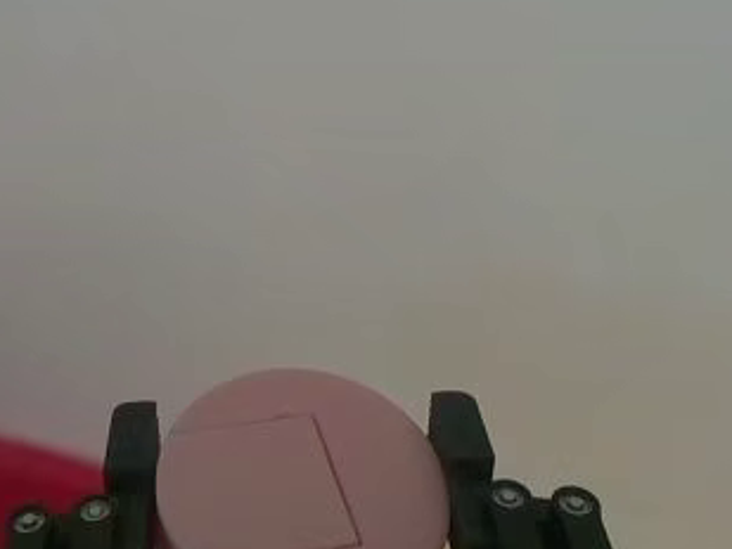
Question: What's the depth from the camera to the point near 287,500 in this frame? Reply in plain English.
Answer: Approximately 145 millimetres.

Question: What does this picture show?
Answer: It shows a close-up of a robotic gripper holding a pink object in front of a plain, out-of-focus background.

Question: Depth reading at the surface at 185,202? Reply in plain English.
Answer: It's about 316 millimetres away.

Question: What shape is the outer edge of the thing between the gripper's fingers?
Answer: Its visible edge is rounded, like part of a circle.

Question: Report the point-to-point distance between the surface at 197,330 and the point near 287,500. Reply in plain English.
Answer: It comes to 203 millimetres.

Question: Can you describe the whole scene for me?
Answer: Two black gripper fingers with metal fasteners hold a pink object with a squarish outline on its face. Behind it is a blurry, pale greyish-beige background, with a patch of red at the lower left.

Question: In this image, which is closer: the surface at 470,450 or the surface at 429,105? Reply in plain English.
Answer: The surface at 470,450 is in front.

